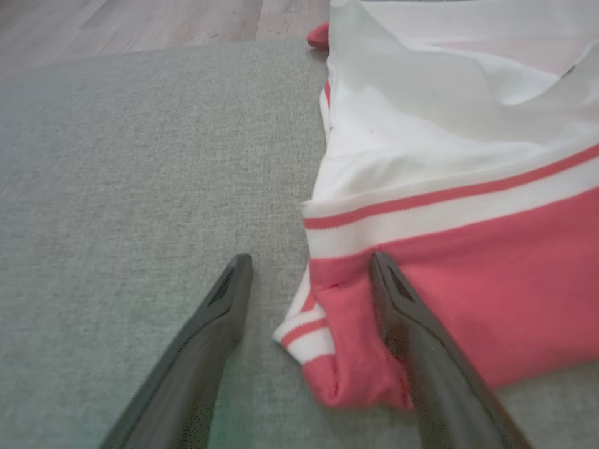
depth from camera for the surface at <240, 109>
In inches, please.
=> Maybe 6.4 in.
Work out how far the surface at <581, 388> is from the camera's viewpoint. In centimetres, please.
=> It's about 7.1 cm away.
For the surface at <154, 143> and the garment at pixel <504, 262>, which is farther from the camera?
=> Probably the surface at <154, 143>.
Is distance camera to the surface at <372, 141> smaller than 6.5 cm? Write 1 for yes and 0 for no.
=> 0
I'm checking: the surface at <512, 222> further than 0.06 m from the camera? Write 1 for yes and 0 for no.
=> 1
